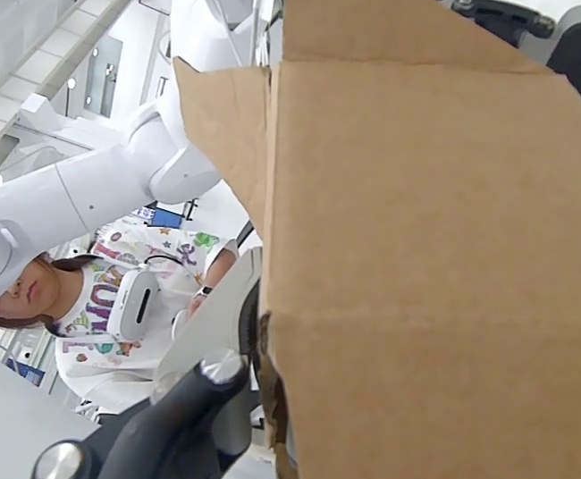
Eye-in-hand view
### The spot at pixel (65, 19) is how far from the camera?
I'd estimate 236.6 inches.

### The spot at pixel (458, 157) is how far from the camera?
I'd estimate 3.6 inches.

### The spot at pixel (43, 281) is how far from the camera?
I'd estimate 33.1 inches.

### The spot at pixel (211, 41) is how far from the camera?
I'd estimate 13.3 inches.

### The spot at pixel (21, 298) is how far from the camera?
I'd estimate 31.8 inches.

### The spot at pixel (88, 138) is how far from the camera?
I'd estimate 218.5 inches.

